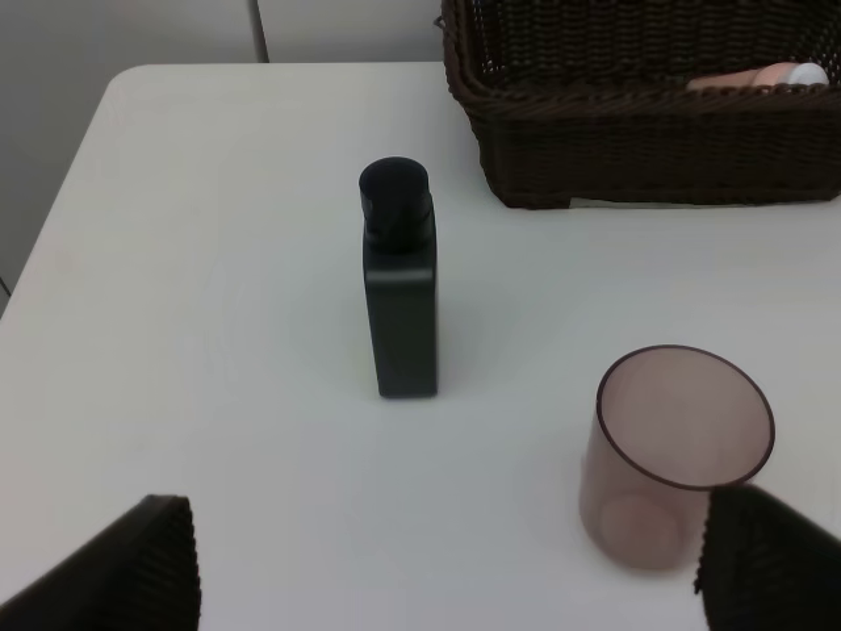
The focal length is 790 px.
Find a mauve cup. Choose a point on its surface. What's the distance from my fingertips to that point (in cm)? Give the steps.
Where the fingertips would meet: pixel (449, 514), depth ≈ 12.4 cm
Mauve cup: pixel (685, 421), depth ≈ 35.0 cm
Forward = object depth − fingertip depth = 35.0 − 12.4 = 22.6 cm
Right of the fingertips ≈ 10.9 cm
Down from the fingertips ≈ 1.4 cm
Total distance = √(forward² + right² + down²) = √(22.6² + 10.9² + 1.4²) = 25.1 cm
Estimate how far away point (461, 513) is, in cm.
39.4
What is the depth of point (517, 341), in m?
0.463
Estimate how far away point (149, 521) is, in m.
0.108
